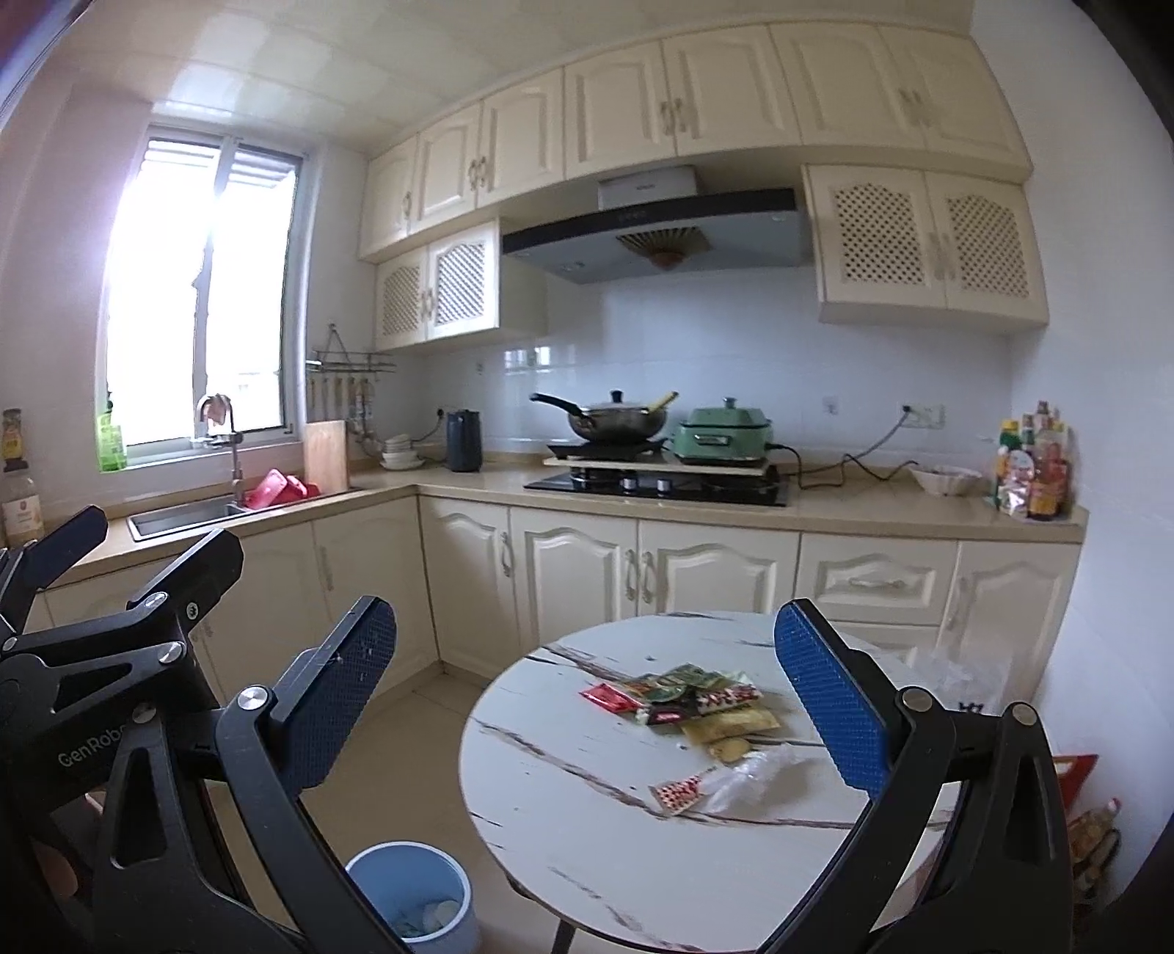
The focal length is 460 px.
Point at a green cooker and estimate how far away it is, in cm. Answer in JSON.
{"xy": [715, 435], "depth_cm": 108.5}
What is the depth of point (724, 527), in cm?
102.2
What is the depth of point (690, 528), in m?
1.062
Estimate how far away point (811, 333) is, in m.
1.349
